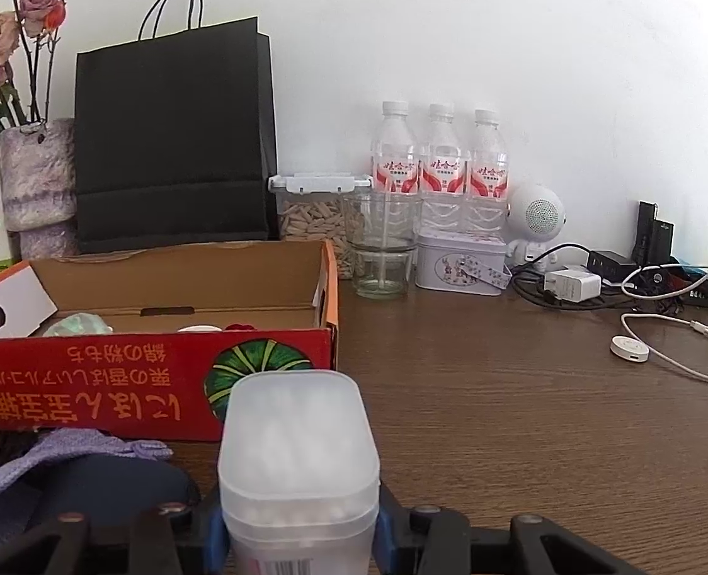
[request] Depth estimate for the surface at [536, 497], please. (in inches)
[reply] 8.3in
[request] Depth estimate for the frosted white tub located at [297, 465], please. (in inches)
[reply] 3.9in
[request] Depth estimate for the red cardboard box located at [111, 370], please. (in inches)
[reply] 8.9in
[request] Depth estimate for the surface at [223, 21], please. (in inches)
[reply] 22.5in
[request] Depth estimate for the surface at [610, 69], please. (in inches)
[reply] 23.3in
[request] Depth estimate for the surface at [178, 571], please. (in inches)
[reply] 2.4in
